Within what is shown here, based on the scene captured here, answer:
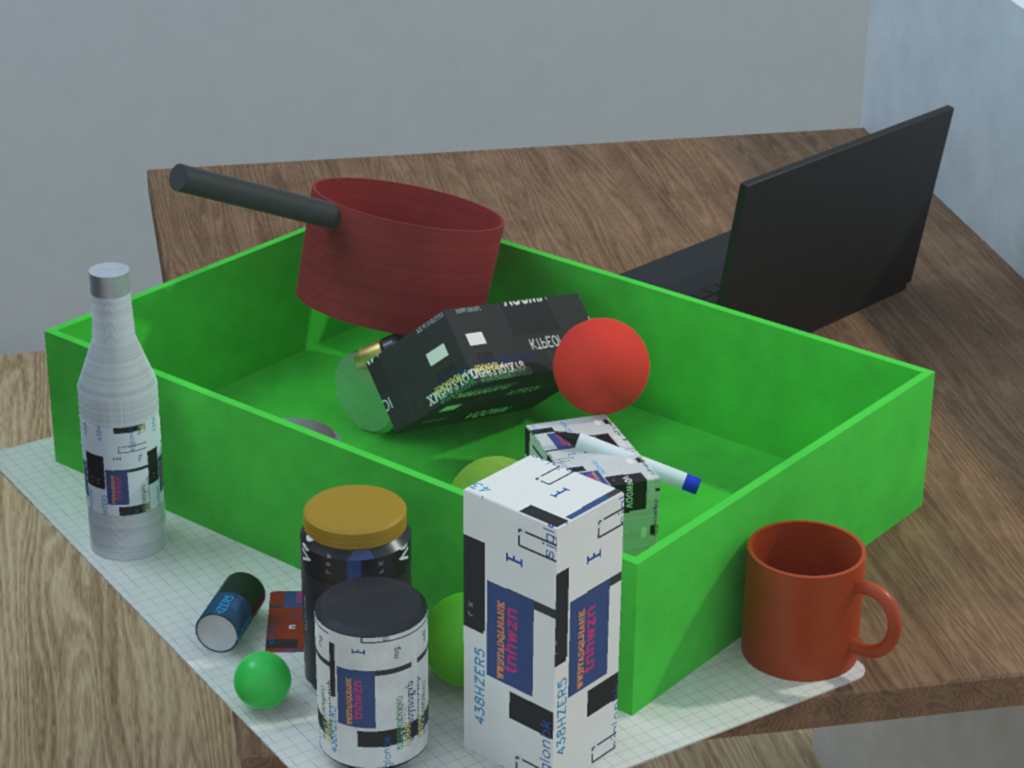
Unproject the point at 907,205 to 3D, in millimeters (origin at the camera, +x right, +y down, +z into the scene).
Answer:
(381, -172, 2174)

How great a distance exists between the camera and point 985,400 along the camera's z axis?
6.636 ft

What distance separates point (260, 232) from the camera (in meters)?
2.381

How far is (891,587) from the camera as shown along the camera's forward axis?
67.74 inches

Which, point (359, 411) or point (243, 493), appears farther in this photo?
point (359, 411)

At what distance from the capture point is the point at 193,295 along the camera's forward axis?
1961 millimetres

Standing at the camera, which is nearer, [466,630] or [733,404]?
[466,630]

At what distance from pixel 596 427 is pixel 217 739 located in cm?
147.1

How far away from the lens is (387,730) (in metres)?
1.478

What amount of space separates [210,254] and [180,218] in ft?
0.367

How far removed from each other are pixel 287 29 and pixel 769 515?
2.694 m

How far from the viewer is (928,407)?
1.796 meters

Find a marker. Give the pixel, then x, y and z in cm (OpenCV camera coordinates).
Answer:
(613, 450), at (7.9, 5.2, 175.3)

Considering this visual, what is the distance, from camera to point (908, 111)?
2.562 m

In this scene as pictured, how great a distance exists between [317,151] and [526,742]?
2896 mm

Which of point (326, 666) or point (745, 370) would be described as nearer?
point (326, 666)

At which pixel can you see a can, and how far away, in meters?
(372, 672), 1.457 meters

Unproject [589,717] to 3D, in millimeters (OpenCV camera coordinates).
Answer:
(51, 219, 1482)

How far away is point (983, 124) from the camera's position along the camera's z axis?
2.354m
